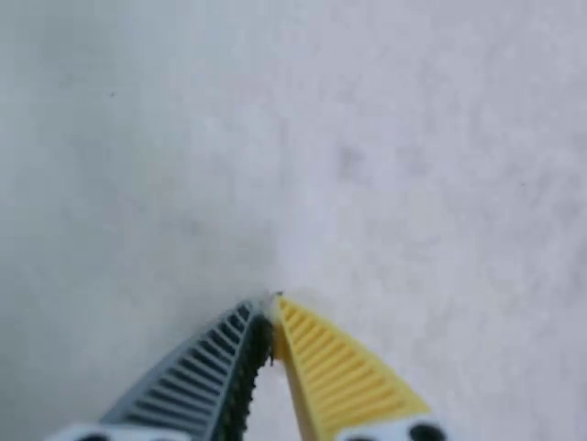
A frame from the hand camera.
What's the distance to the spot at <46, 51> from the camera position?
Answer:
Around 15.8 cm.
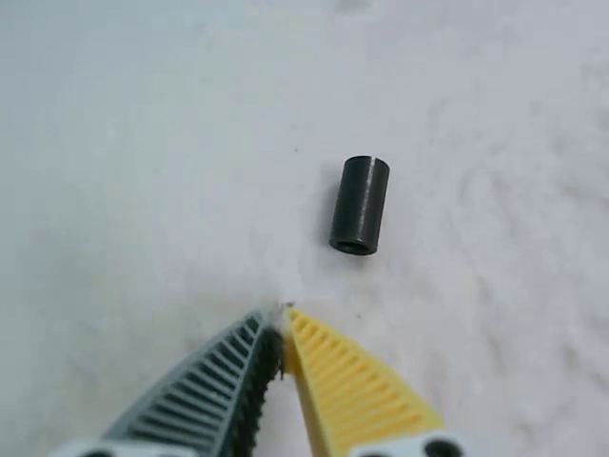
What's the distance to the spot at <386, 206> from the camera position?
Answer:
Around 17.0 cm.
